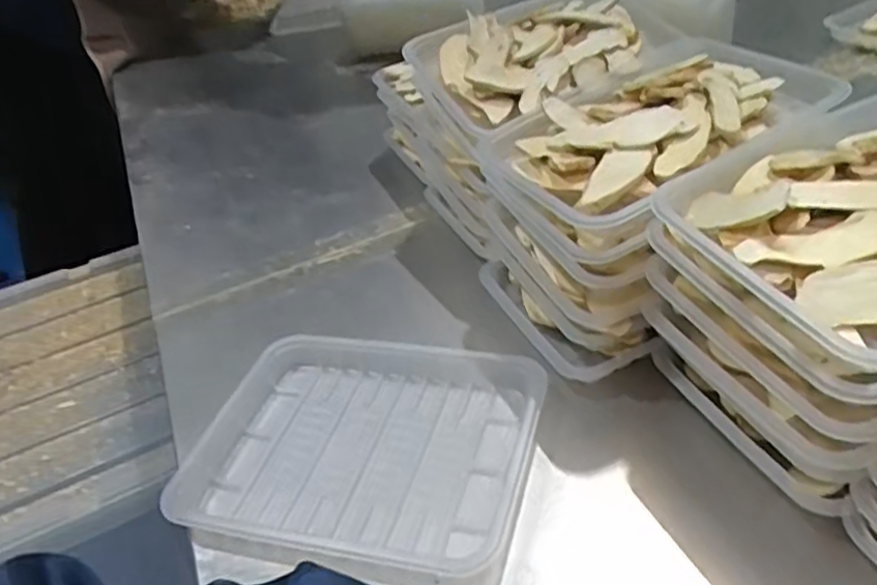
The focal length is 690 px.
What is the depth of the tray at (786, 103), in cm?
40.9
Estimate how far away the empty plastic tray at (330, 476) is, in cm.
38.6
